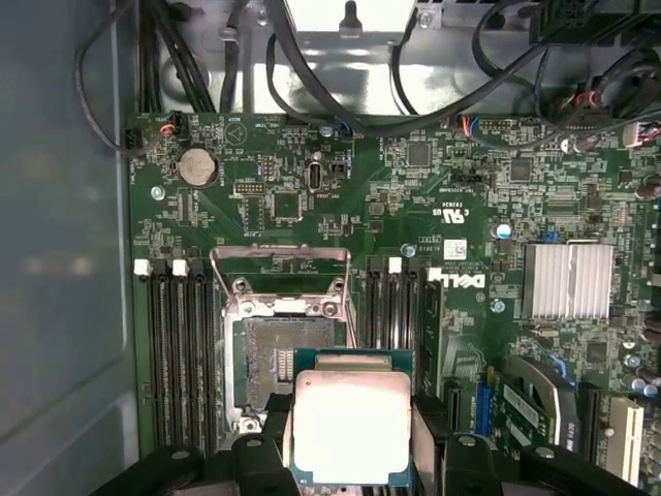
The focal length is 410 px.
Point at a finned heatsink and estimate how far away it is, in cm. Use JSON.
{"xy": [568, 280], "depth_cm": 23.1}
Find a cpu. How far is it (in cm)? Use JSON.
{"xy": [351, 424], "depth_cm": 14.5}
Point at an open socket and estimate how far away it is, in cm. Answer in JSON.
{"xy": [277, 357], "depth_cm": 23.7}
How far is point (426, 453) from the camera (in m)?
0.119
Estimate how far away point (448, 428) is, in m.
0.117
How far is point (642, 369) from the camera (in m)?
0.245
